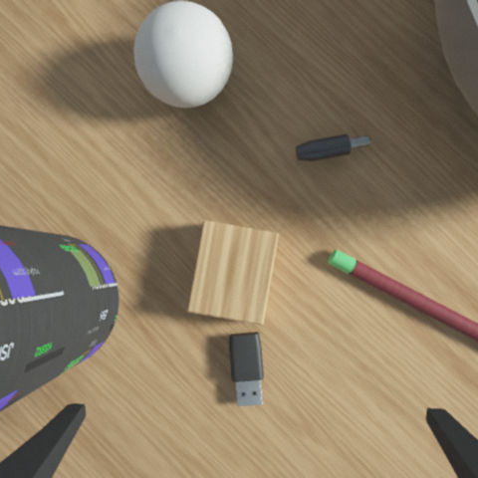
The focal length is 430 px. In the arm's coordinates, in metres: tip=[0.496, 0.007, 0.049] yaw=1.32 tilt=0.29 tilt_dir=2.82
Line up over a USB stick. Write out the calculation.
USB stick: pixel (246, 366)
Where the gripper would land: (250, 351)
Offset right in the image ≈ -0.002 m
Offset up in the image ≈ -0.008 m
Image right, in the arm's axes = (cos(yaw), sin(yaw)) = (cos(1.32), sin(1.32)) = (0.248, 0.969)
Image up, in the arm's axes = (-sin(yaw), cos(yaw)) = (-0.969, 0.248)
Move = offset right × image right + offset up × image up = -0.002 × (0.248, 0.969) + (-0.008) × (-0.969, 0.248) = (0.007, -0.004) m
New position = tip + move = (0.496, 0.007) + (0.007, -0.004) = (0.503, 0.003) m
Distance to move = √(0.007² + (-0.004)²) = 0.008 m
Lined up already (within 0.02 m)? 0.008 < 0.02, so yes
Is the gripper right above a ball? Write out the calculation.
Ball: pixel (183, 54)
Where the gripper would land: (250, 351)
Offset right in the image ≈ -0.029 m
Offset up in the image ≈ 0.128 m
Image right, in the arm's axes = (cos(yaw), sin(yaw)) = (cos(1.32), sin(1.32)) = (0.248, 0.969)
Image up, in the arm's axes = (-sin(yaw), cos(yaw)) = (-0.969, 0.248)
Move = offset right × image right + offset up × image up = -0.029 × (0.248, 0.969) + 0.128 × (-0.969, 0.248) = (-0.131, 0.004) m
New position = tip + move = (0.496, 0.007) + (-0.131, 0.004) = (0.365, 0.011) m
Distance to move = √((-0.131)² + 0.004²) = 0.131 m
Lined up (within 0.02 m)? 0.131 ≥ 0.02, so no
